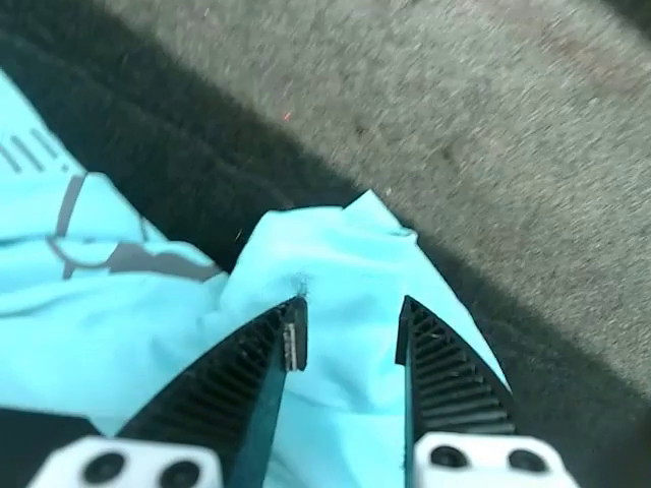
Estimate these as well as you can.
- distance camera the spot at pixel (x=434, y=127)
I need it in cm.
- 17.8 cm.
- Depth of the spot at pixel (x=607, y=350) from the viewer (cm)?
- 20.4 cm.
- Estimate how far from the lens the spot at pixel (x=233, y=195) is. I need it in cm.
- 18.9 cm.
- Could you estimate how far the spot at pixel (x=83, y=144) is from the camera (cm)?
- 18.4 cm.
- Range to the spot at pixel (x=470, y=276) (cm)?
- 19.5 cm.
